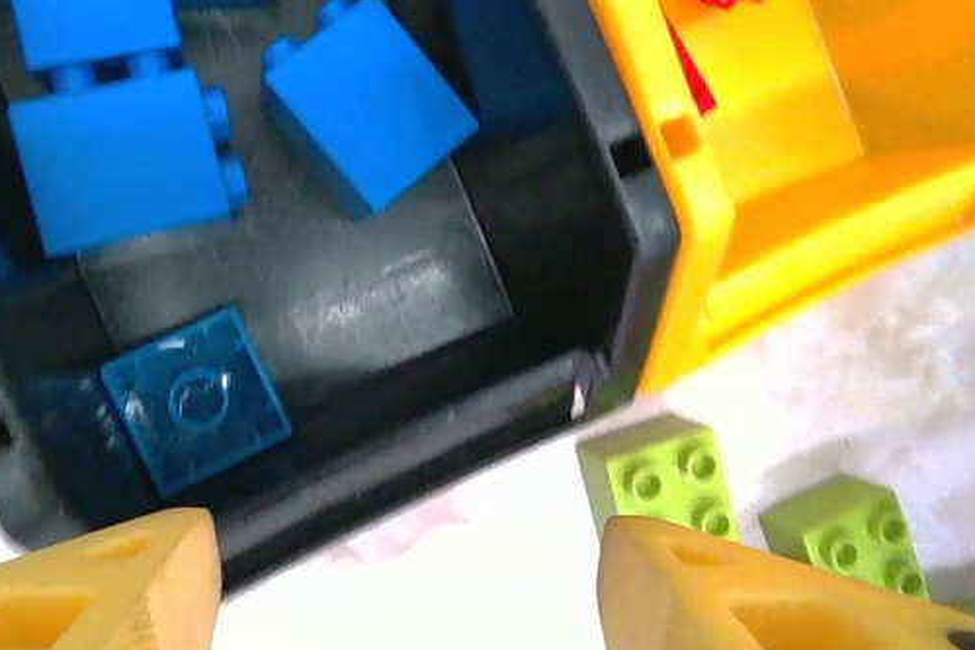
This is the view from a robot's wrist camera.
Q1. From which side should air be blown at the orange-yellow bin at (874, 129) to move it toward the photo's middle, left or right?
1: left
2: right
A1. 2

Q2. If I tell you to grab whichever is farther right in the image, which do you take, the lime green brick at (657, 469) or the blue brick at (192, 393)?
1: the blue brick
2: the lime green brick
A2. 2

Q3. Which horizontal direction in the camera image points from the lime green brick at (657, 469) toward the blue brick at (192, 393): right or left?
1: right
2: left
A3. 2

